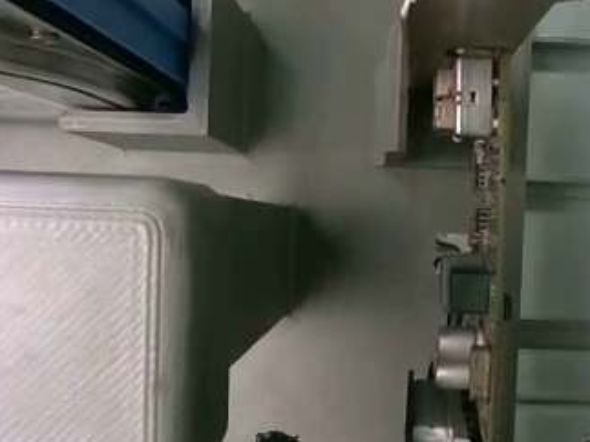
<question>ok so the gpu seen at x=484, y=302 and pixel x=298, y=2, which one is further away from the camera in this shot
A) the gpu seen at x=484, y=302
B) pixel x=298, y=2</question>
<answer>B</answer>
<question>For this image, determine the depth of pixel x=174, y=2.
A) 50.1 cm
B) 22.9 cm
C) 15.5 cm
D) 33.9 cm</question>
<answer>C</answer>
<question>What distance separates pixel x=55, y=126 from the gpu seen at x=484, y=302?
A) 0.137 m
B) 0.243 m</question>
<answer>A</answer>
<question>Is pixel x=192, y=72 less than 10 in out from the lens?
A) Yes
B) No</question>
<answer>A</answer>
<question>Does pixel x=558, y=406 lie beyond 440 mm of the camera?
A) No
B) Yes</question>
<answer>A</answer>
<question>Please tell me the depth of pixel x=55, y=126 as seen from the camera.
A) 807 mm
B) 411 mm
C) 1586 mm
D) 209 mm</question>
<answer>D</answer>
